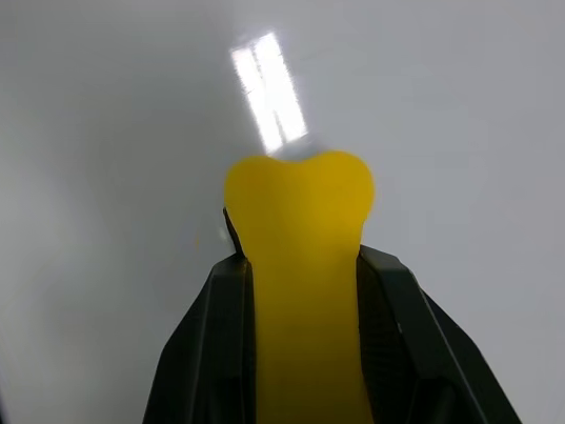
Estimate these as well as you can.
Operator: I need the actual distance from the eraser at <304, 290> to the point at <337, 67>, not the on-screen one. Report lengths in cm. Just the number.
Robot: 7.5
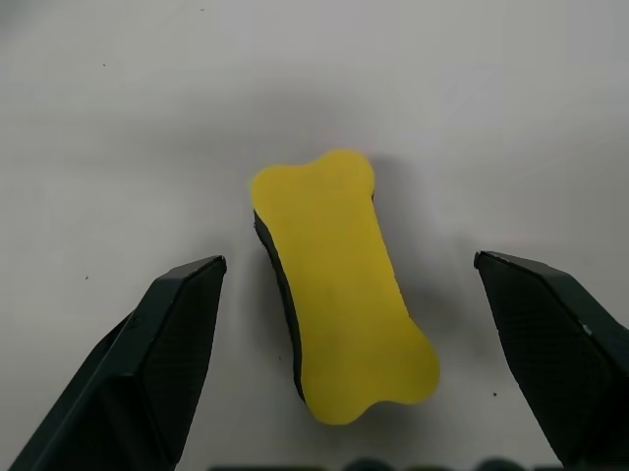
Operator: I need the actual distance from the eraser at <339, 285> to the point at <364, 244>, not the on-screen one. Report lengths in cm. Just the number.
Robot: 1.3
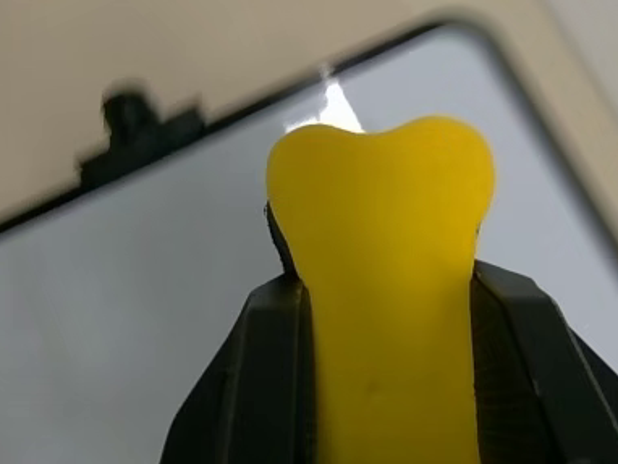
Operator: I need the actual distance from the point at <576, 388> to the eraser at <384, 377>, not the on-screen one. Report lengths in cm. Just the number.
Robot: 2.7
